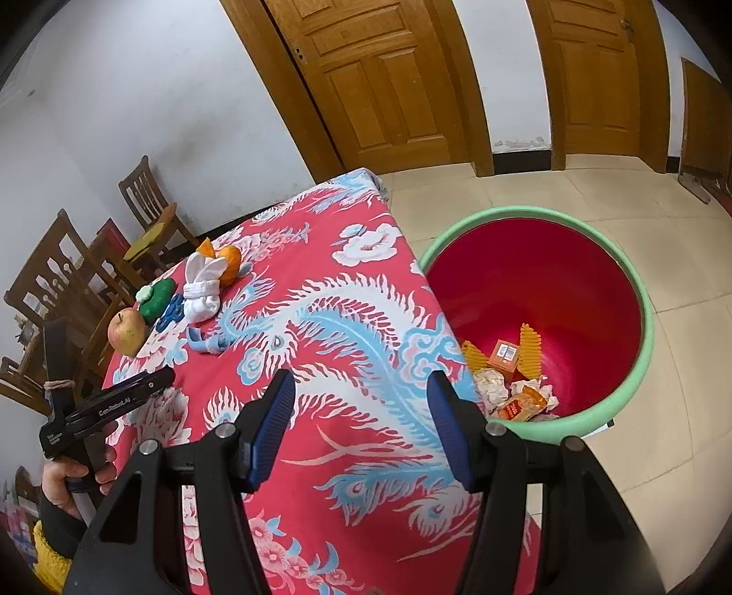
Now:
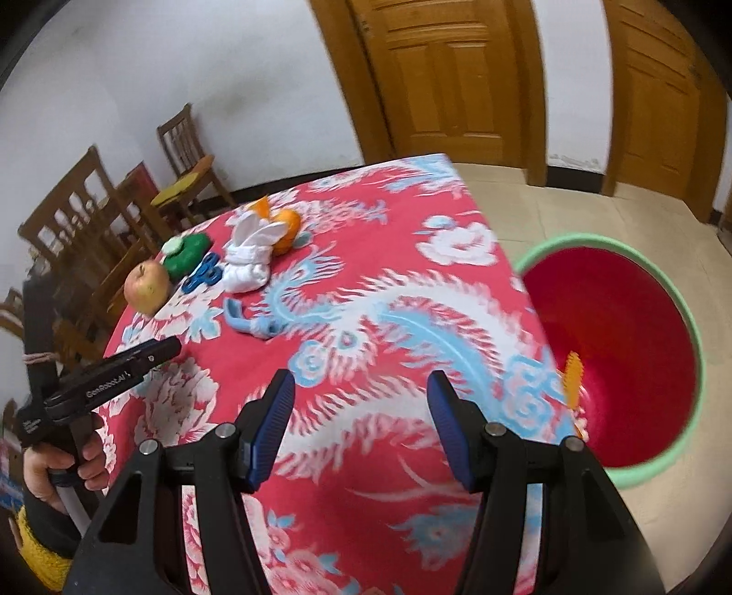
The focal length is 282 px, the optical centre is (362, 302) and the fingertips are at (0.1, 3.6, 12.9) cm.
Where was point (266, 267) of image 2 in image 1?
[216, 297]
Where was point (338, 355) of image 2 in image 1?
[271, 355]
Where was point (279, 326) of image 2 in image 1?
[229, 342]
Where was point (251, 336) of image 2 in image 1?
[209, 354]
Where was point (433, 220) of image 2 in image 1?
[348, 230]
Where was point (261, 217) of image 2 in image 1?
[206, 256]
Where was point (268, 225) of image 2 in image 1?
[212, 262]
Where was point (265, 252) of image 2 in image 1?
[214, 285]
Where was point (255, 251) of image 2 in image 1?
[205, 285]
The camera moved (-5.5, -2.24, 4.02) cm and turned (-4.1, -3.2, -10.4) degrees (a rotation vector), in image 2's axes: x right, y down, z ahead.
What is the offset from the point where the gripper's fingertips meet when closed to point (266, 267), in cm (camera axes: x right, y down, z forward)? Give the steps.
Same point in image 1: (216, 297)
Lens distortion: too large to triangulate
Depth by eye ≈ 27.7 cm
Right of the camera ≈ -10.0 cm
Down from the camera ≈ -3.6 cm
Offset = (right, down, depth) - fingertips = (-10.0, -3.6, 27.7) - (0.1, 3.6, 12.9) = (-10.1, -7.2, 14.8) cm
Between the fingers? no
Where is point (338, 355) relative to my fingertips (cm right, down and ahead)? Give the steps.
Same point in image 1: (271, 355)
Lens distortion: too large to triangulate
Depth by eye ≈ 20.0 cm
Right of the camera = (x - centre x) · depth / focal length = (338 - 362) · 20.0 / 282 = -1.7 cm
Down from the camera = (y - centre y) · depth / focal length = (355 - 302) · 20.0 / 282 = 3.8 cm
Offset = (right, down, depth) - fingertips = (-1.7, 3.8, 20.0) - (0.1, 3.6, 12.9) = (-1.8, 0.2, 7.1) cm
Between the fingers? no
